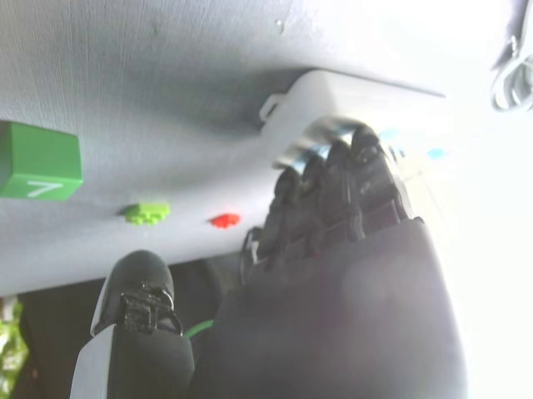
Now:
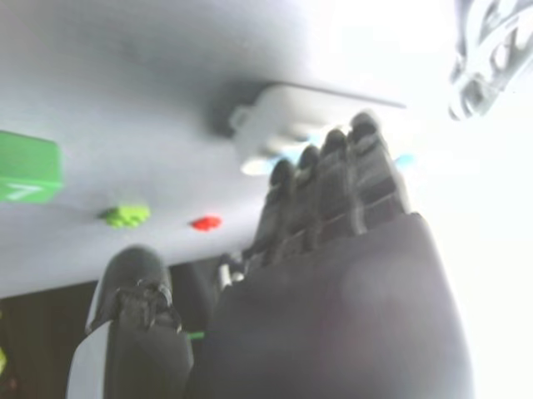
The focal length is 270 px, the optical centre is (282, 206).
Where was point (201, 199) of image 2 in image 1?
[221, 196]
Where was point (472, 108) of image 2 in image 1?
[519, 99]
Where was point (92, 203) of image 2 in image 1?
[112, 200]
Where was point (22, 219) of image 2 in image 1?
[43, 217]
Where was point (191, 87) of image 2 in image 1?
[222, 75]
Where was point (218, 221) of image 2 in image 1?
[237, 218]
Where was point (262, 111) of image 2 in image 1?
[296, 101]
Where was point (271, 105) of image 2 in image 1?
[306, 94]
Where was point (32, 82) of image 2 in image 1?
[51, 69]
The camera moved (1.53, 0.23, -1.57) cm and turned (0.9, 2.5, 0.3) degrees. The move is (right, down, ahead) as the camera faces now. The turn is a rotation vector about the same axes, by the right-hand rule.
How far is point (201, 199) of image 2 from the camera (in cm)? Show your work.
Same point in image 1: (221, 196)
Lens distortion: small
Corrected for the turn = (221, 196) rotated by (-0.9, -2.5, -0.3) degrees = (208, 201)
Shift in x = 208 - 201 = 7 px, too small to triangulate
Depth ~ 37.7 cm
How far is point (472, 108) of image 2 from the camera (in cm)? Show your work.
Same point in image 1: (519, 99)
Lens distortion: too large to triangulate
Depth ~ 27.4 cm
